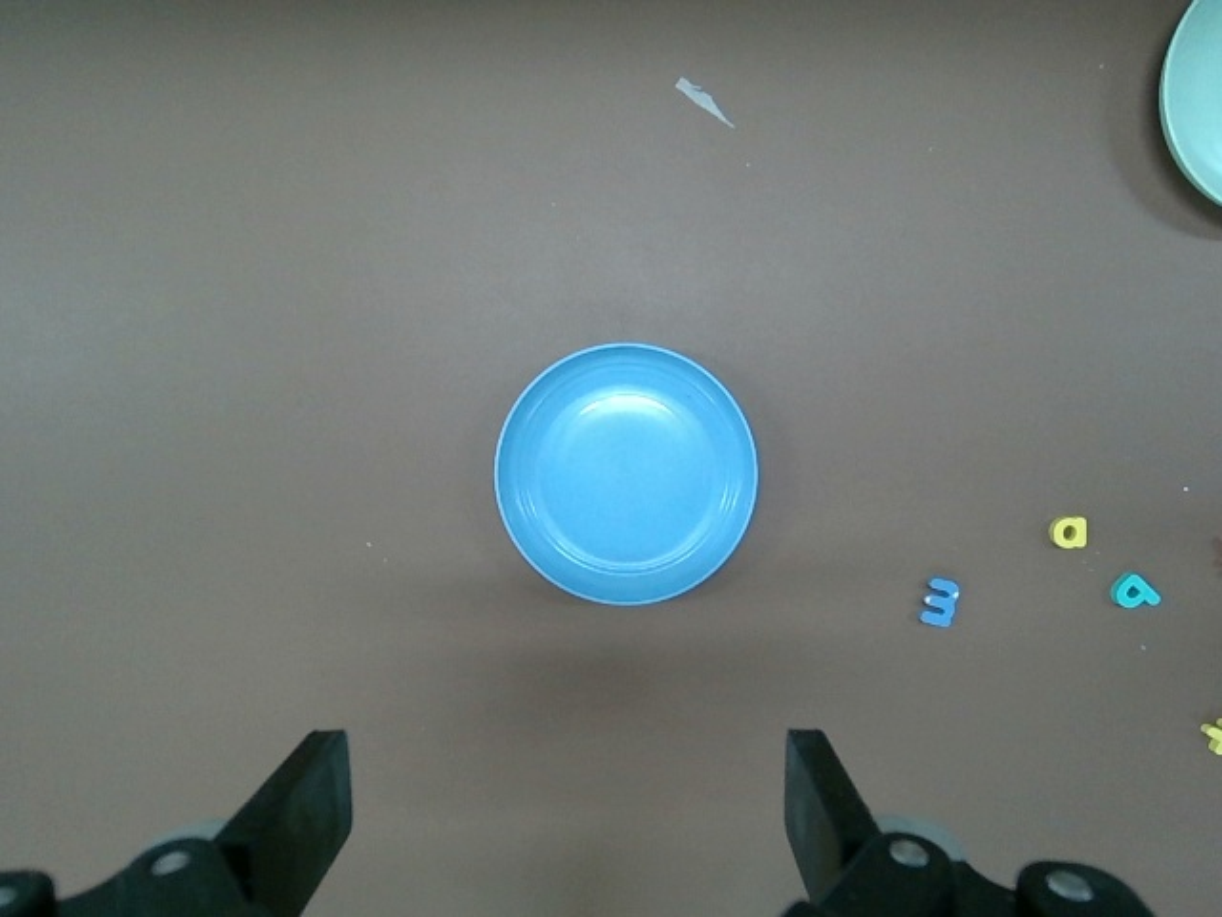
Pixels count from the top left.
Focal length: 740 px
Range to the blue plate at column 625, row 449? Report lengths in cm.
That's 57.1 centimetres.
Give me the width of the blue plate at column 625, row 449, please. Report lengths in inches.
7.7 inches
